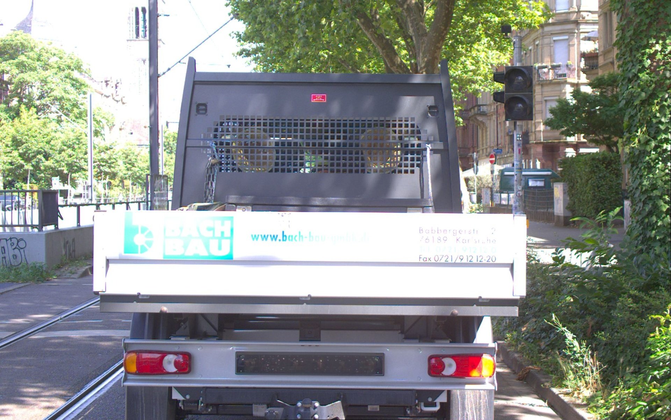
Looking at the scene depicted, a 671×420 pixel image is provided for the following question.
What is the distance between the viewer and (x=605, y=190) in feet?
126

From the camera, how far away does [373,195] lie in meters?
8.16

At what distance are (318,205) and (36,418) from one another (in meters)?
2.34

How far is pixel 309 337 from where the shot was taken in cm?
693

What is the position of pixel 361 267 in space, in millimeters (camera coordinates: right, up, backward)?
(134, -295, -5738)

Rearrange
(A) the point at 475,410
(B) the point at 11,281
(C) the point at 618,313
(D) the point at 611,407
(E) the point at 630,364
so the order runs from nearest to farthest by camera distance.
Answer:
(A) the point at 475,410 → (D) the point at 611,407 → (E) the point at 630,364 → (C) the point at 618,313 → (B) the point at 11,281

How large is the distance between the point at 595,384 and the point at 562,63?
235 ft

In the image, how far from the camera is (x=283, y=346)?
6.88 meters

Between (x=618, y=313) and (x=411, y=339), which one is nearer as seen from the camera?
(x=411, y=339)

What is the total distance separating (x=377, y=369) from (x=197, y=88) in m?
2.73

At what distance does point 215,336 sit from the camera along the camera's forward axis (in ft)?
20.8

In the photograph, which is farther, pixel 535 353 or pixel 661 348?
pixel 535 353

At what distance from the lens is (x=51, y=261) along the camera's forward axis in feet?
66.9

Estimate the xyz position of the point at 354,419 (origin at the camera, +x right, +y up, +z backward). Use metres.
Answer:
(0.12, -1.22, -6.91)

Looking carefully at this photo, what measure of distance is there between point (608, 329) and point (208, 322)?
179 inches

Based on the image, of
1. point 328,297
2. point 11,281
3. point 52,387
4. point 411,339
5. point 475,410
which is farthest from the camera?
point 11,281

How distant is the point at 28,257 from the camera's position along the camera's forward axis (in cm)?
2044

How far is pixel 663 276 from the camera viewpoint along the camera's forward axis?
9.39 metres

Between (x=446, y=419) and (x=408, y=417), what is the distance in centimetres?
47

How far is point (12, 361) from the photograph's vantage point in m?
10.6

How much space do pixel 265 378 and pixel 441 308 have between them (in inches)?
39.3

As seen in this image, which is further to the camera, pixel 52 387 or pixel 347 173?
pixel 52 387

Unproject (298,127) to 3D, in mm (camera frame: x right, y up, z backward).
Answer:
(-236, 530, -8167)
